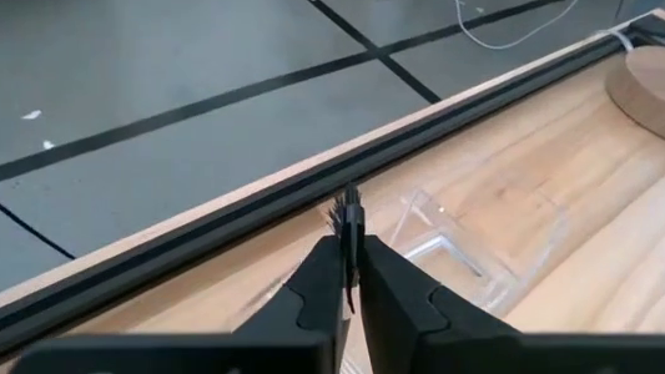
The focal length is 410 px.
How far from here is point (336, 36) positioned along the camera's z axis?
2.013 metres

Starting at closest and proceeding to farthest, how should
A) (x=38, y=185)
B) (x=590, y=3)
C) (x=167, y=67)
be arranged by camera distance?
(x=38, y=185)
(x=167, y=67)
(x=590, y=3)

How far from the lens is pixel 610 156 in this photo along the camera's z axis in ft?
1.249

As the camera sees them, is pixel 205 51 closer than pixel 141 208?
No

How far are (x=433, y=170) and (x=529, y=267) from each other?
10.0cm

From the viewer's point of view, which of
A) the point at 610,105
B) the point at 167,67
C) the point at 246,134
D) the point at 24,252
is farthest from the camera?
the point at 167,67

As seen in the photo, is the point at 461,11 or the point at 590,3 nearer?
the point at 461,11

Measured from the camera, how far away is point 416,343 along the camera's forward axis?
6.3 cm

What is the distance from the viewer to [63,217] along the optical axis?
46.25 inches

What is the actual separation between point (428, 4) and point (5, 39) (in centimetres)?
212.4

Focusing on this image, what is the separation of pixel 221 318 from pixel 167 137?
4.408 ft

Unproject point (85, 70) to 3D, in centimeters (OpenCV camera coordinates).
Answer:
(-100.2, -47.4, 158.3)

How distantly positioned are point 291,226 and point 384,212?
0.070 meters

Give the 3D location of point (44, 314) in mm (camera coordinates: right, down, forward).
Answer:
(-151, 67, 203)

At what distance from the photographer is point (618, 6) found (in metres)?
2.747

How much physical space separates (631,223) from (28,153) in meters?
1.589

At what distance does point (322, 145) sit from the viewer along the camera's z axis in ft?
5.018

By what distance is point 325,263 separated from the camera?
8.7 centimetres

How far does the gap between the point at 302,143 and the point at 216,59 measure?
2.015 ft

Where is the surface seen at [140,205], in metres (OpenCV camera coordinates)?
(-0.607, 0.057, 1.246)

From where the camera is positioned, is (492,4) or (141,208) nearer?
(141,208)

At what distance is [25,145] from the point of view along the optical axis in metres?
1.313

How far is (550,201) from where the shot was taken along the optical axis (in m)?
0.332
